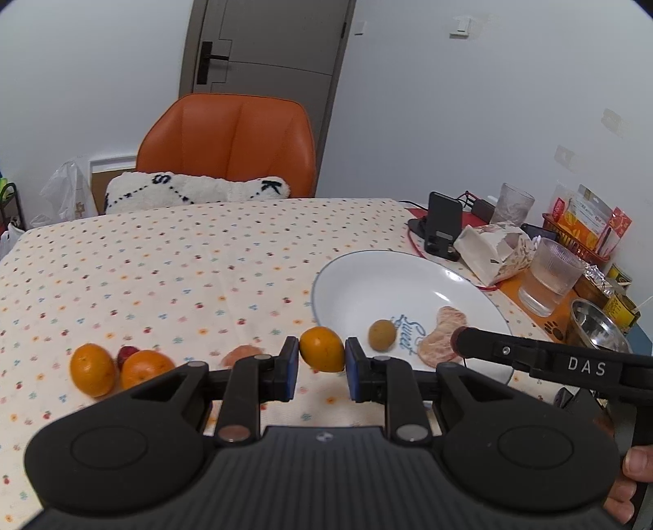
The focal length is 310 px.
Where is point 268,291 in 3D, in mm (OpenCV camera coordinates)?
(-57, 20, 309)

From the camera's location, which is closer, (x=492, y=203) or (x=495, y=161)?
(x=492, y=203)

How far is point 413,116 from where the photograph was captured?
112.3 cm

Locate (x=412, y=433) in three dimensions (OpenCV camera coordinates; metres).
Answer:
(0.020, 0.036, 0.060)

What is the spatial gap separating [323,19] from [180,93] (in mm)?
885

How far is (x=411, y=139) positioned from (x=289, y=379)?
1274mm

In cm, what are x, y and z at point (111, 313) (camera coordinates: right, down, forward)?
(-20.4, 3.9, 23.7)

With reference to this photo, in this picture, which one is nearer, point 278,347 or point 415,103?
point 278,347

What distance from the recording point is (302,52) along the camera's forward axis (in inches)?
53.30

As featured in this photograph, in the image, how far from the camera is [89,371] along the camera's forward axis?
0.513ft

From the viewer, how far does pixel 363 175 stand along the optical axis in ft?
4.871

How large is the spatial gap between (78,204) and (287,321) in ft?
4.706

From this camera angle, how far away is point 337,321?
274mm

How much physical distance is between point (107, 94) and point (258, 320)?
1.572m

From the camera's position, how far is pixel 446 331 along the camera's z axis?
0.280 meters

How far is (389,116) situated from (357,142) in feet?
0.891

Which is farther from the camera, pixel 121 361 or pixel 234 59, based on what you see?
pixel 234 59

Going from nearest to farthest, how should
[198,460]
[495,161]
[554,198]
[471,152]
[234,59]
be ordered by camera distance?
1. [198,460]
2. [554,198]
3. [495,161]
4. [471,152]
5. [234,59]

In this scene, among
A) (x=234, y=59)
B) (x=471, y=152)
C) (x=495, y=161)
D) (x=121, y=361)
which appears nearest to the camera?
(x=121, y=361)

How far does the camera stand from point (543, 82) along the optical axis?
59.6cm

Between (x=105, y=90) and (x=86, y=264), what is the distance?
55.30 inches

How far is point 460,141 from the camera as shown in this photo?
3.109 ft

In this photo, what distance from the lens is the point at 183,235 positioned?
0.370 metres
